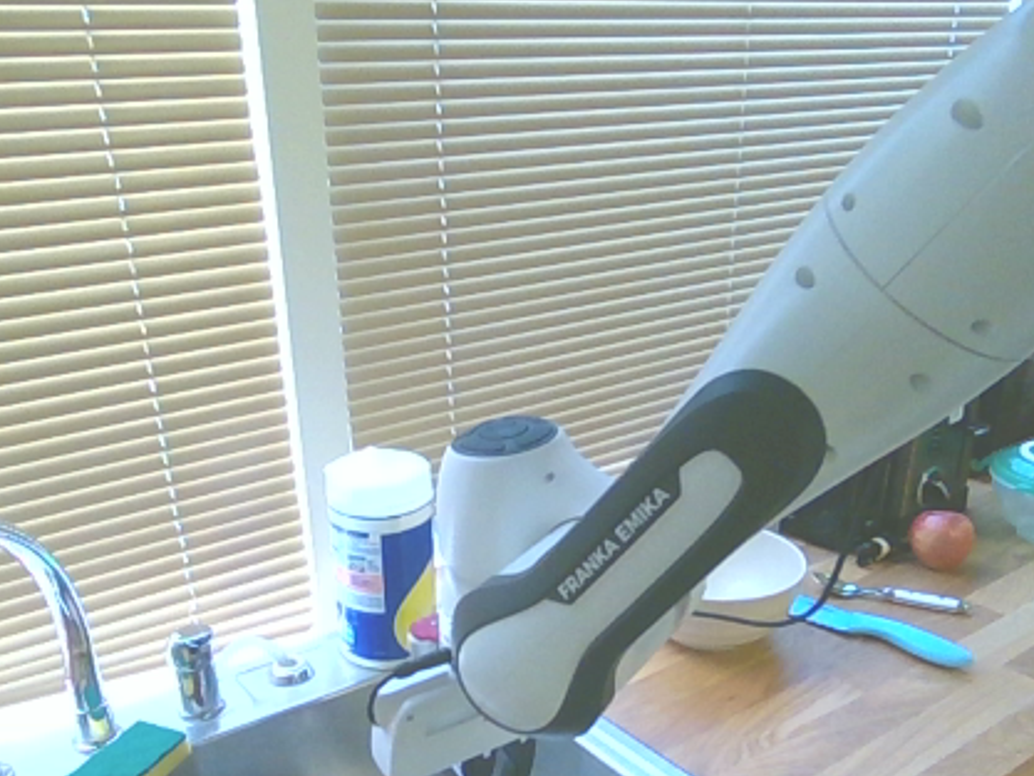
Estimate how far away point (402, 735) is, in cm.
68.1
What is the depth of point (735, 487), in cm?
44.1
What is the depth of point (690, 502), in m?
0.45
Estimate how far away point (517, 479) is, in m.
0.60
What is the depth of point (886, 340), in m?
0.41
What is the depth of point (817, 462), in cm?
42.5
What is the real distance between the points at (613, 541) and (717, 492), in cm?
5.7
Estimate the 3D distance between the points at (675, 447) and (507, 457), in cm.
15.9
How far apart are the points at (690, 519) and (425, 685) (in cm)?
28.5
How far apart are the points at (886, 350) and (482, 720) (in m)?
0.40
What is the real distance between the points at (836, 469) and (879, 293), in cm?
7.8
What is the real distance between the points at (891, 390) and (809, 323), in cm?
4.5
